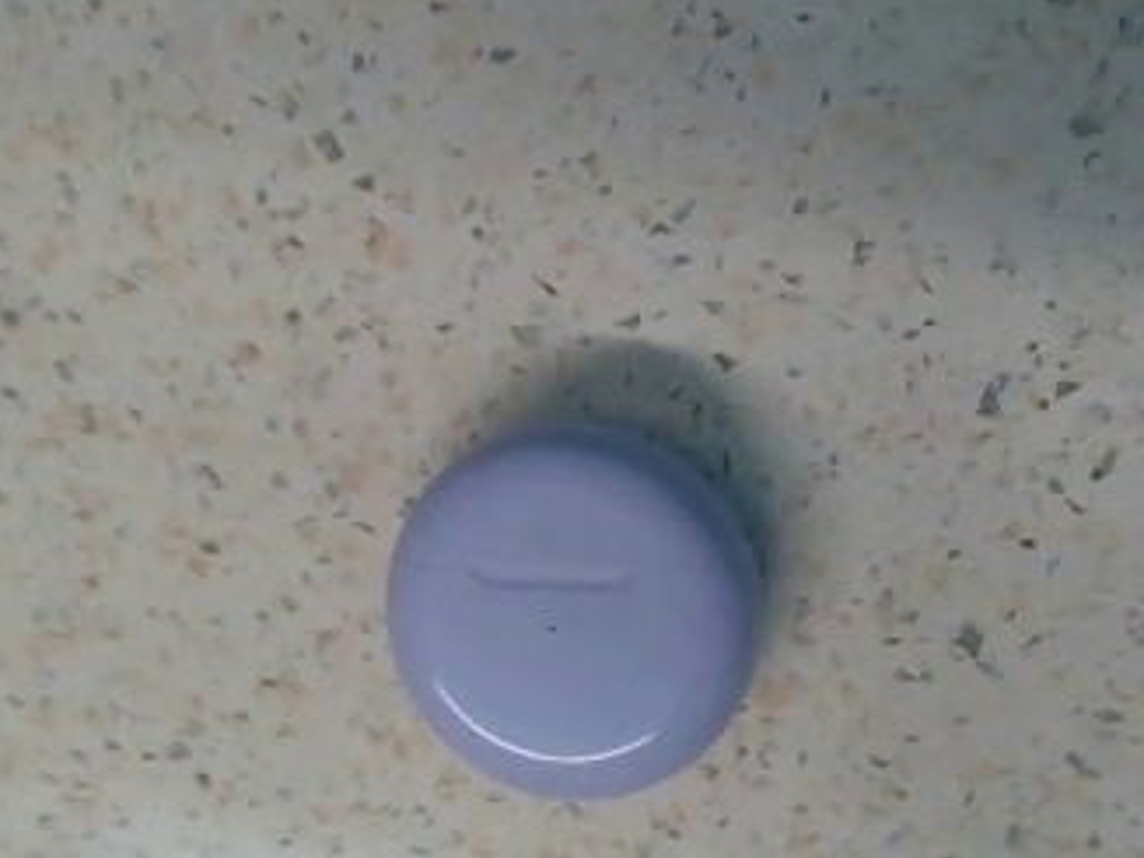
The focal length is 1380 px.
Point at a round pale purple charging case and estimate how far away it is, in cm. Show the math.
Position in the image: (572, 576)
Endpoints: (575, 425), (575, 796)
Size in pixels = 796 - 425 = 371 px
Real size ≈ 4.7 cm
Distance = focal length × real size / size in pixels = 1380 × 4.7 / 371 = 17.5 cm
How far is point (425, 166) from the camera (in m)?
0.195
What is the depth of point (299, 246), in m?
0.200
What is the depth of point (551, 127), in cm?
19.1
